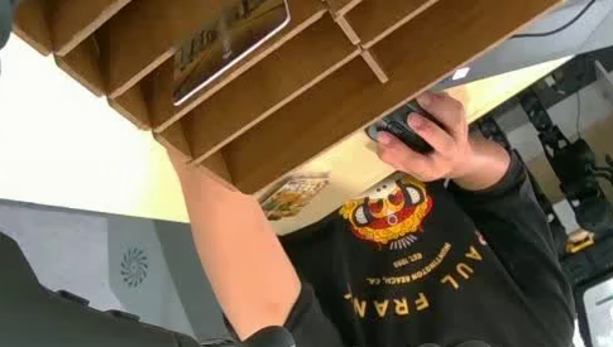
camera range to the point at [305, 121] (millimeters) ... 256
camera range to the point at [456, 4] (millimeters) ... 231
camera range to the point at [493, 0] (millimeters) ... 226
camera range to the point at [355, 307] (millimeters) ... 685
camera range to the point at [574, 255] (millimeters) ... 1836
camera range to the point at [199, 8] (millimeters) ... 213
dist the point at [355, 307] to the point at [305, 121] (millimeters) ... 476
